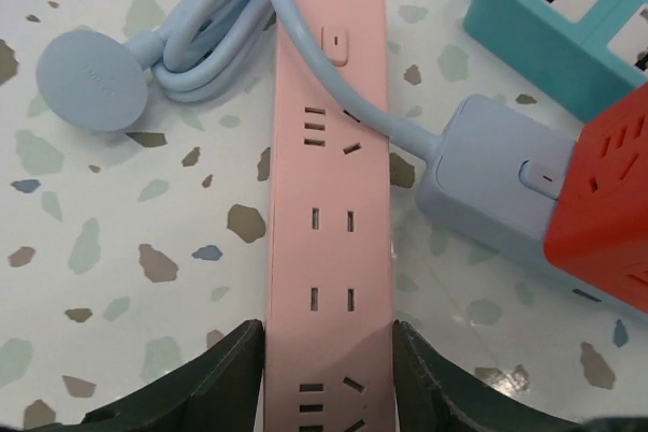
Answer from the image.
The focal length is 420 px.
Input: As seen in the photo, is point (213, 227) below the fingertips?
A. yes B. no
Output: B.
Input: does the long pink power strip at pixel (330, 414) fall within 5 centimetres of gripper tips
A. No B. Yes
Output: B.
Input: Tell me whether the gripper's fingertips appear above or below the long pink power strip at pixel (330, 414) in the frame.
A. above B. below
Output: A.
